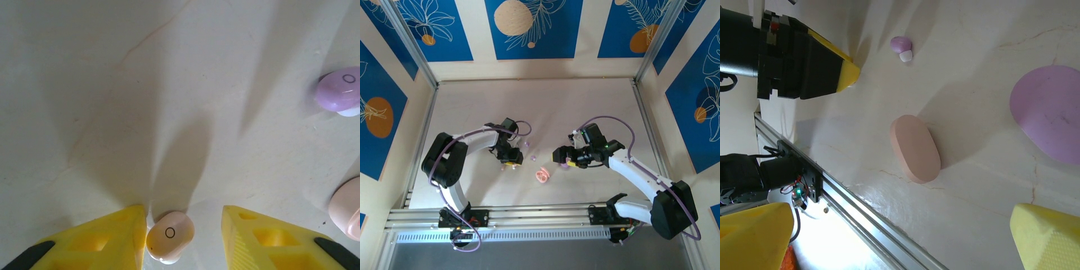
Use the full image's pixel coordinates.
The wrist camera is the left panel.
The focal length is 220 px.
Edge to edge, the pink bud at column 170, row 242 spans 0.9 in.
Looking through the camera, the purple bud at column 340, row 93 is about 3.1 in away.
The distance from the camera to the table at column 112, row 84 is 2.5 in.
